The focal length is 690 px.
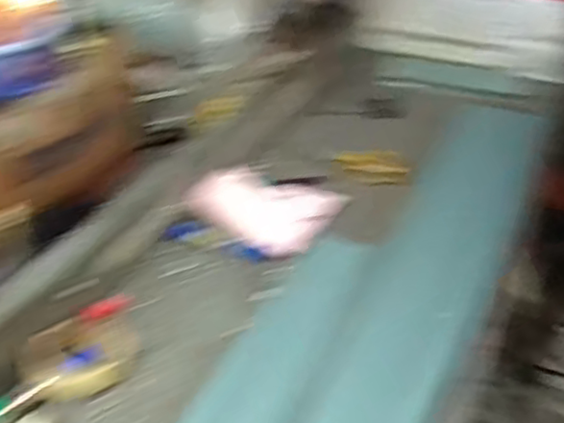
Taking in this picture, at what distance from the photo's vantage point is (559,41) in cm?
140.1

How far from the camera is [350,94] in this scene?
1283 millimetres

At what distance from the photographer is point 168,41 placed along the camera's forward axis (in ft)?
3.022

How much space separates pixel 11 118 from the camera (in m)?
0.752

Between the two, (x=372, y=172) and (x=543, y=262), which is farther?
(x=543, y=262)

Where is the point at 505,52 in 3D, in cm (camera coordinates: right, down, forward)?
(47.9, -34.1, 145.0)

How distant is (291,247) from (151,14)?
0.352 m

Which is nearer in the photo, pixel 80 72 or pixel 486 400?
pixel 80 72

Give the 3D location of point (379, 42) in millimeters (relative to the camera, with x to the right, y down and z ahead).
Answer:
(220, -383, 1550)

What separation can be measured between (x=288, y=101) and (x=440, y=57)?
1.743ft

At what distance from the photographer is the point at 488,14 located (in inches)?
55.71

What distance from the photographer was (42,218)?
85.1cm

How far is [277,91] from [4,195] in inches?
19.91

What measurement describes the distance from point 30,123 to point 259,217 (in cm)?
29.8

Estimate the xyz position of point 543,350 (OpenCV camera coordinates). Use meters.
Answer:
(0.742, 0.394, 1.917)

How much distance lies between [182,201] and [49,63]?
0.825 feet

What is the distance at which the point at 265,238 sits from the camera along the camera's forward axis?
874 millimetres

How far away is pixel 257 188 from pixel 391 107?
457 mm

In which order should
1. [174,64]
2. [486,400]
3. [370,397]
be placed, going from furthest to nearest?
[486,400]
[174,64]
[370,397]

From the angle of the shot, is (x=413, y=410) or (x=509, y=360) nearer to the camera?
(x=413, y=410)

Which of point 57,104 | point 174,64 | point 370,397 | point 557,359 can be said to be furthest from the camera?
point 557,359

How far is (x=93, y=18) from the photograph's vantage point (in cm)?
78.1

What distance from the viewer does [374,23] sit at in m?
1.524
